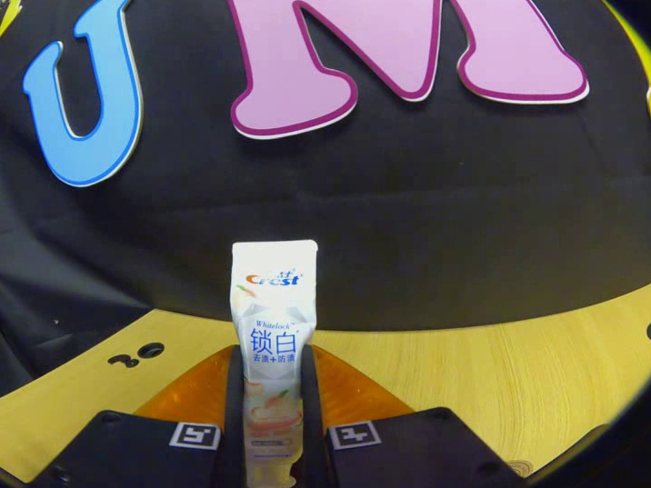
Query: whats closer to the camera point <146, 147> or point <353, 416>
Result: point <353, 416>
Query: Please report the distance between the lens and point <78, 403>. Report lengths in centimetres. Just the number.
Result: 26.1
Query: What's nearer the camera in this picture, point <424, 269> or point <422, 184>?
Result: point <422, 184>
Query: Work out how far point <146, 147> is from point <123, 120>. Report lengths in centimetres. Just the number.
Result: 5.4
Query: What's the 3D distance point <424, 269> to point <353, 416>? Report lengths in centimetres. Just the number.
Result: 27.7
